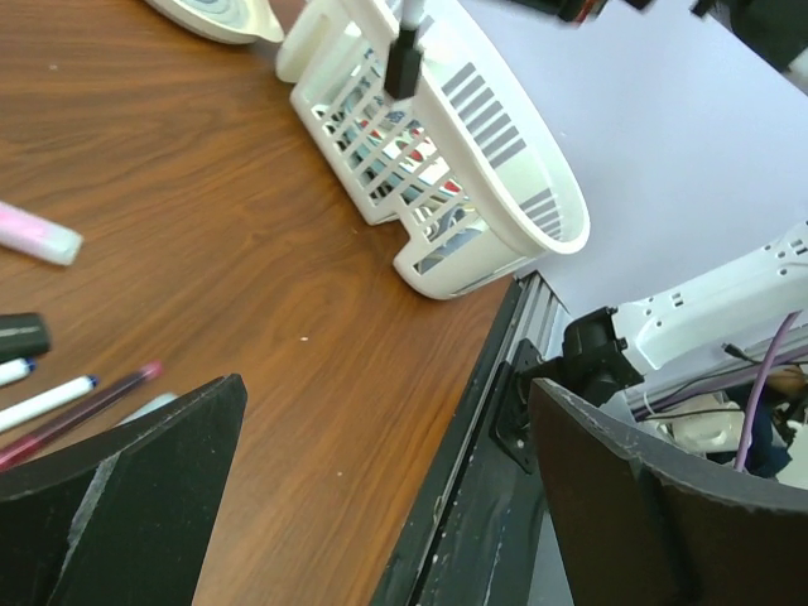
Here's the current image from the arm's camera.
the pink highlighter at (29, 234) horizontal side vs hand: left
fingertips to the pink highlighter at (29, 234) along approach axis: 14 centimeters
